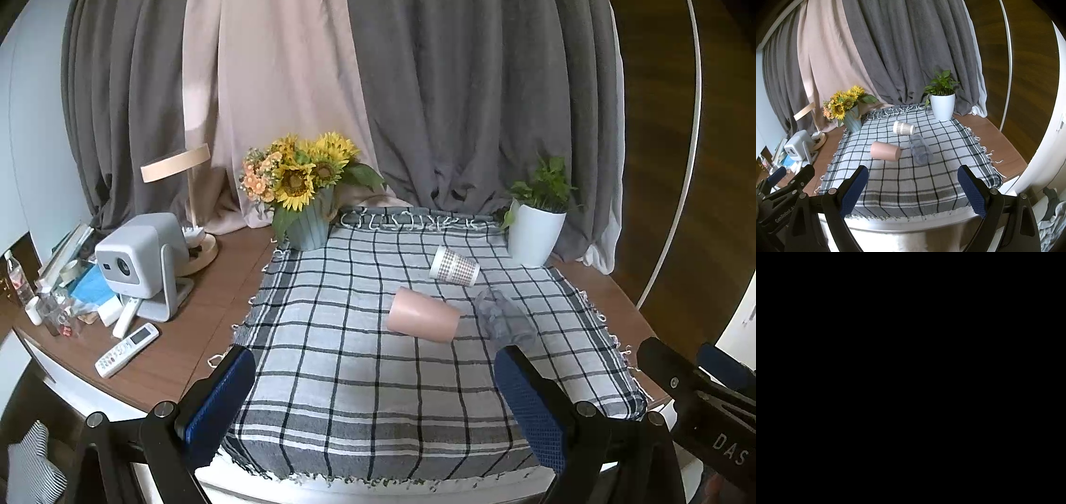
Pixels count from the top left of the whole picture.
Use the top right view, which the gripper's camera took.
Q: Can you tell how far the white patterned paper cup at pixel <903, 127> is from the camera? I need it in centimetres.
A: Roughly 56.6 cm.
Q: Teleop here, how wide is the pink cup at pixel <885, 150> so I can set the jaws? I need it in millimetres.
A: I'd put it at 67 mm.
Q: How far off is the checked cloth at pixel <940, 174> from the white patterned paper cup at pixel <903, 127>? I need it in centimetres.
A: Straight line: 28.2 cm.
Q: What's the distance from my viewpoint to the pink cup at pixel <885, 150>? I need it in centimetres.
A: Estimated at 44.5 cm.
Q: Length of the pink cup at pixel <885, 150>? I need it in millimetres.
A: Probably 124 mm.
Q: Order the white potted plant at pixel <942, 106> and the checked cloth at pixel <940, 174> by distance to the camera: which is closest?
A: That would be the checked cloth.
